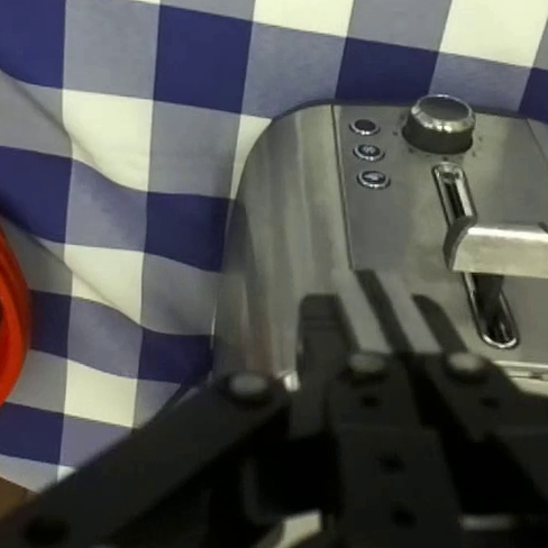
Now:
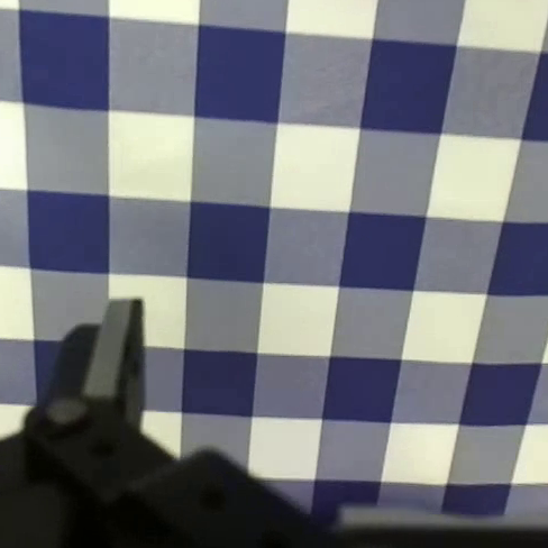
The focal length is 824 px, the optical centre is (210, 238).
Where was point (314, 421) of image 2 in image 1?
out of view
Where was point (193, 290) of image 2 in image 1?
out of view
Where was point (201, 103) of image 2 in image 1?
out of view
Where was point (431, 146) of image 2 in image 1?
out of view
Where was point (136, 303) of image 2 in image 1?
moved
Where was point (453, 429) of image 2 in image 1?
out of view
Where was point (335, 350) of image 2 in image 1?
out of view
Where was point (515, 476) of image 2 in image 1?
out of view
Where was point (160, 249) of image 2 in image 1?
out of view
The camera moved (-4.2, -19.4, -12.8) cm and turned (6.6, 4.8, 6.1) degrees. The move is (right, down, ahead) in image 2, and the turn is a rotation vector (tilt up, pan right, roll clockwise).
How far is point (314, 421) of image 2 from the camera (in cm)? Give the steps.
Match in image 1: out of view, so can't triangulate
Estimated depth ≈ 47.6 cm
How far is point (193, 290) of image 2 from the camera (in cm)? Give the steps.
Match in image 1: out of view, so can't triangulate
Estimated depth ≈ 43.3 cm
